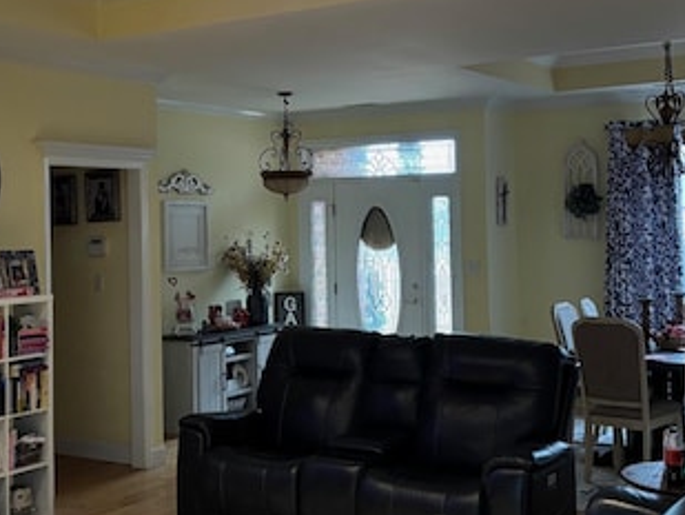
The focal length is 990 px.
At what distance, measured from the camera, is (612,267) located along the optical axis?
848 cm

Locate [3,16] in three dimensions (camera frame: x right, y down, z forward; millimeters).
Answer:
(-1656, -1175, 4680)

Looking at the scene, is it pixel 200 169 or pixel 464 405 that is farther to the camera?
pixel 200 169

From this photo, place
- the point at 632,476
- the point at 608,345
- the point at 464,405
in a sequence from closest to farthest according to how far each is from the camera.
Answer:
the point at 632,476 < the point at 464,405 < the point at 608,345

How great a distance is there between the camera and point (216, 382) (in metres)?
7.61

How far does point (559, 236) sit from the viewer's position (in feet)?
29.3

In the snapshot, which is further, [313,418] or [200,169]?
[200,169]

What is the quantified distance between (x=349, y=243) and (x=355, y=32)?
14.3ft

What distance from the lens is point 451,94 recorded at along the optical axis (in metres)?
8.20

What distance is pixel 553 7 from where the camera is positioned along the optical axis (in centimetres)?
468

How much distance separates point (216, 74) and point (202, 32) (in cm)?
134

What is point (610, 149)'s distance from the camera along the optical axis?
8528mm

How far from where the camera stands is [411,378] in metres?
5.16

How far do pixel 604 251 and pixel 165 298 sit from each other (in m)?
3.73

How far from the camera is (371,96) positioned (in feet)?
26.5

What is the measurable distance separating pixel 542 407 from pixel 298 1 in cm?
222

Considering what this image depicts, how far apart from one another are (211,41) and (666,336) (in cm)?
361

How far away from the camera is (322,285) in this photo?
9543mm

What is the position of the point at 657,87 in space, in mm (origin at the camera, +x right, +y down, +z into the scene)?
(2434, -1328, 7948)

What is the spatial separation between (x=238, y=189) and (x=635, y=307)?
3486mm

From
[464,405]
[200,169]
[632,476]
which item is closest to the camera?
[632,476]

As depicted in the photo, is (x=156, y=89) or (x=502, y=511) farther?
(x=156, y=89)

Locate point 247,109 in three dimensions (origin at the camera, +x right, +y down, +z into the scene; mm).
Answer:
(-834, -1289, 8592)
